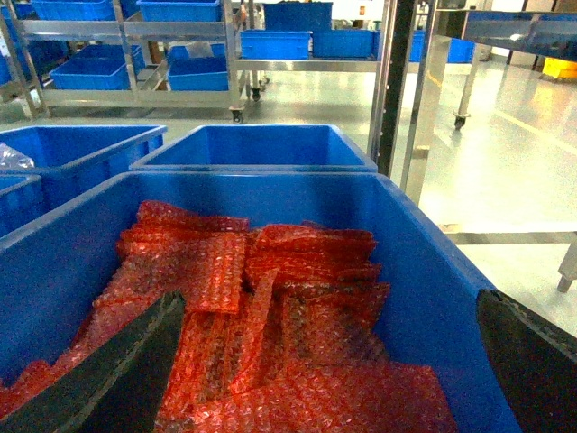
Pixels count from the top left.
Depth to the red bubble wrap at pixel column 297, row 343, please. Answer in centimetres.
Approx. 31.2 centimetres.
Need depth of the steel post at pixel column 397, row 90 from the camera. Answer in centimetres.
Approx. 71.0 centimetres.
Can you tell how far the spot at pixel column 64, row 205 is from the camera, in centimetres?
Approx. 35.1 centimetres.
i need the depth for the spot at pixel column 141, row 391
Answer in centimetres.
Approx. 7.8 centimetres.
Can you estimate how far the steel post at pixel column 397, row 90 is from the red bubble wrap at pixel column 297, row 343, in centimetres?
Approx. 57.6 centimetres.
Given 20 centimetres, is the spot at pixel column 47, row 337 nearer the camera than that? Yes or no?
No.
